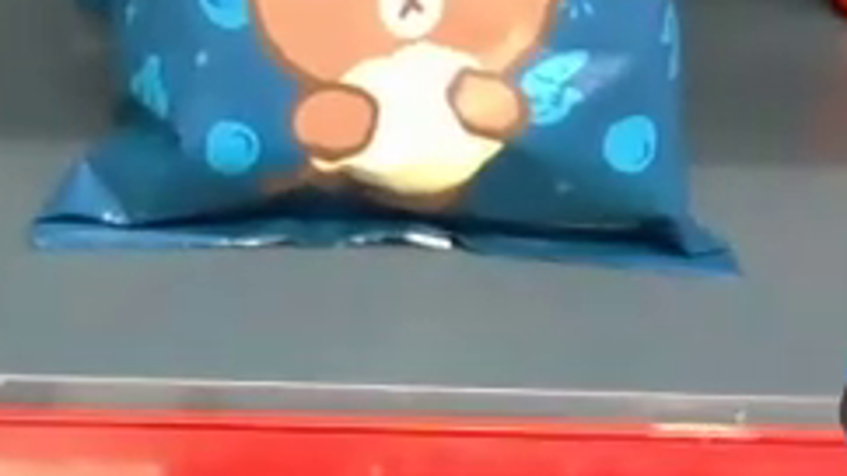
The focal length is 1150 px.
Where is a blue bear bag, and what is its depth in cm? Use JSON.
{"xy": [390, 12], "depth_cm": 32.4}
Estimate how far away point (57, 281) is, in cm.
33.0
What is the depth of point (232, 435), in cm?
29.6
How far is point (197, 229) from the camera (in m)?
0.35
